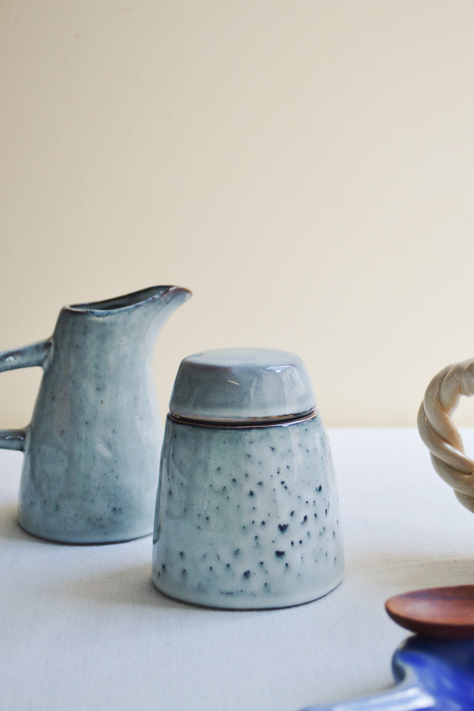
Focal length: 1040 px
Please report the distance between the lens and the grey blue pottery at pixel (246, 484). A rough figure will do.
The depth is 18 inches.
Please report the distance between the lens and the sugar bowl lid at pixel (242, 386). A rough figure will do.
The depth is 18 inches.
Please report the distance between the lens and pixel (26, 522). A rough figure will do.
The depth is 22 inches.
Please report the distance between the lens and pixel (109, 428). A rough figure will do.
The depth is 21 inches.
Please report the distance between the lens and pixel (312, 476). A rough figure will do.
The depth is 18 inches.
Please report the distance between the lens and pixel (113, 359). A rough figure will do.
The depth is 21 inches.
